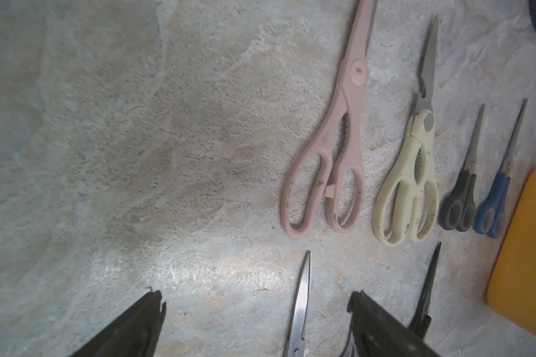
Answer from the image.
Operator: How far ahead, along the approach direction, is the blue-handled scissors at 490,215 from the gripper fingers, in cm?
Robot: 15.0 cm ahead.
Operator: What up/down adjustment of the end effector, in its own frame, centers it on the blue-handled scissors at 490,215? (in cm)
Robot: It's 5.9 cm down.
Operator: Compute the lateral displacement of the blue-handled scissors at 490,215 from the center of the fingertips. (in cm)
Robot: It comes to 29.6 cm to the right.
